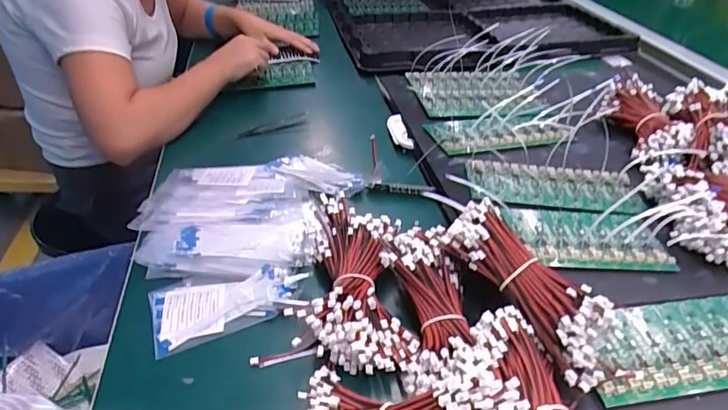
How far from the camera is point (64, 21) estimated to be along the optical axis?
2.178ft

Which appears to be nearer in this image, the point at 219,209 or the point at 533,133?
the point at 219,209

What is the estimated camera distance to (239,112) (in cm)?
76.1

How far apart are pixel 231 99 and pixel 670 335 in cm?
65.4

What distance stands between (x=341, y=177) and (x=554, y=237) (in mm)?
258

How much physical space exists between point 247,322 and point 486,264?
0.224 metres

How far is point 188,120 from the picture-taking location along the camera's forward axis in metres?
0.751

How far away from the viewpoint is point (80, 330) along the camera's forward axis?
79.8 cm

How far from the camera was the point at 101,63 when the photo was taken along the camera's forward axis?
642 mm

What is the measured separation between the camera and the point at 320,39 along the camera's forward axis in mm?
1030

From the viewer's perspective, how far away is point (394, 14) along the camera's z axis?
1078 mm

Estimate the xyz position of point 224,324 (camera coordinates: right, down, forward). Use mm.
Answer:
(-129, 110, 466)

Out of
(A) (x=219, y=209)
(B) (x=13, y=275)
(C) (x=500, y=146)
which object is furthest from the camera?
(B) (x=13, y=275)

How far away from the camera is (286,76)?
0.894 metres

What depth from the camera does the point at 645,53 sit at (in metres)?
0.969

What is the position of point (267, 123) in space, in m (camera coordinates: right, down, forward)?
(-0.143, -0.121, 0.745)

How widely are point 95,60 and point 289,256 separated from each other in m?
0.382

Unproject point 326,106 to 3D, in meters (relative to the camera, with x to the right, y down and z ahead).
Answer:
(-0.060, -0.160, 0.816)

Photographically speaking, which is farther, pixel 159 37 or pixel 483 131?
pixel 159 37

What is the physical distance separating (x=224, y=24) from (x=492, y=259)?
0.775 m

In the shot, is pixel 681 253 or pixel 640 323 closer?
pixel 640 323

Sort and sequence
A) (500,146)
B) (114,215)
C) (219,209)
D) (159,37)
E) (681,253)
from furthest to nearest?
(114,215), (159,37), (500,146), (219,209), (681,253)

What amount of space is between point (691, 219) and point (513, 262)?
8.67 inches
